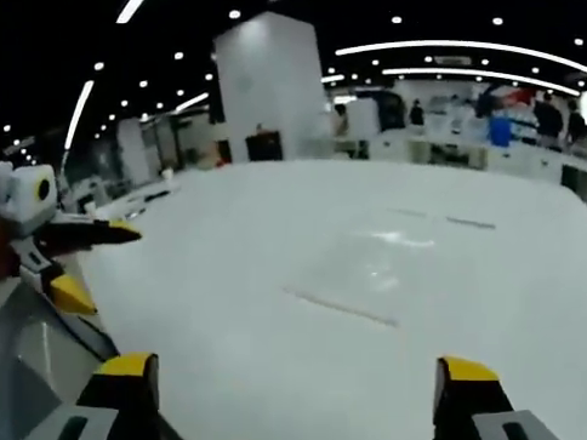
Give me the difference in range between the spot at (296, 260) and the spot at (229, 293), the first being farther.
(1) 3 in (2) 15 in (3) 9 in (4) 5 in
Answer: (1) 3 in
Please tell me the depth of the spot at (485, 324) as seen from the camera.
(1) 22 in (2) 9 in (3) 14 in
Answer: (2) 9 in
How far does the spot at (223, 170) lie from the point of view of this shot?
(1) 27 in (2) 13 in (3) 57 in (4) 6 in
Answer: (3) 57 in
From the camera, how far is the spot at (271, 17)?
(1) 85 in (2) 54 in
Answer: (1) 85 in
Out of the spot at (279, 124) and the spot at (379, 251), which is closer in?
(1) the spot at (379, 251) (2) the spot at (279, 124)
Answer: (1) the spot at (379, 251)
